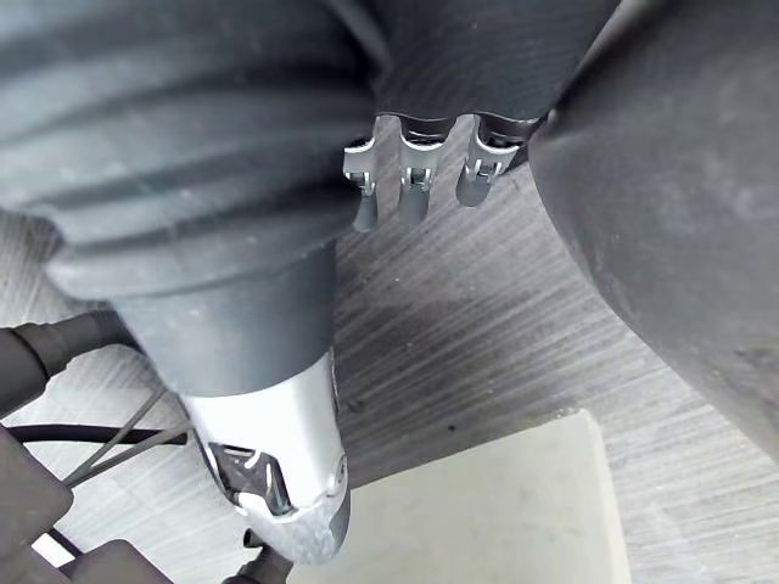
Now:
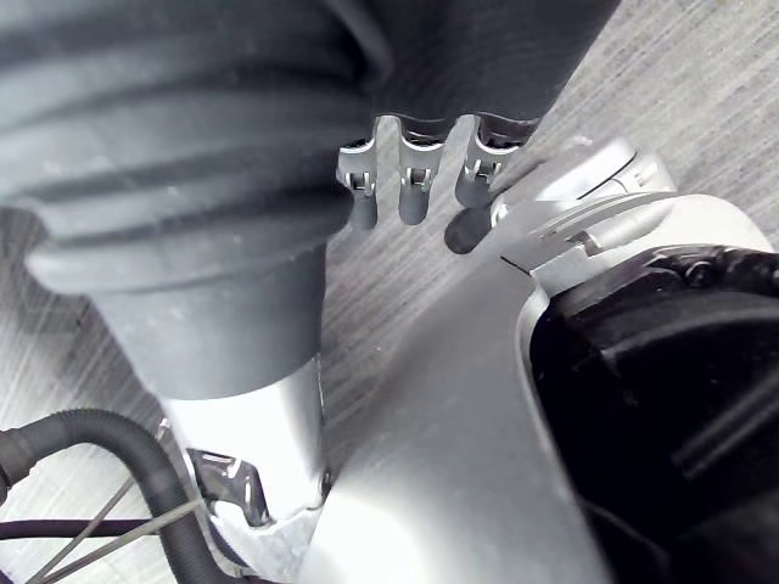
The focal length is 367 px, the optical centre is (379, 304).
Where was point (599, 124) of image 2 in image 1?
hidden
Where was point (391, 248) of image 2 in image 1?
hidden
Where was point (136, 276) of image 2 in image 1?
on the gripper
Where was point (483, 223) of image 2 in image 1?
hidden
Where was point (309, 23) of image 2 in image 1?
on the gripper
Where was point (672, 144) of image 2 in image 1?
hidden
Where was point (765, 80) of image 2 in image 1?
out of view
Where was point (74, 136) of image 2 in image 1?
on the gripper
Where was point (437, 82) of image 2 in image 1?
on the gripper
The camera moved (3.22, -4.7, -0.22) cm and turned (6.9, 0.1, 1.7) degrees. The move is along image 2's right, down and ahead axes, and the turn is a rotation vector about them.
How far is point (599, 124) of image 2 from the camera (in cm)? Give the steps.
In image 1: hidden, so can't triangulate
Depth by eye ≈ 49.9 cm
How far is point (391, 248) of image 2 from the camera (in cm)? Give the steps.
In image 1: hidden, so can't triangulate
Depth by eye ≈ 65.9 cm
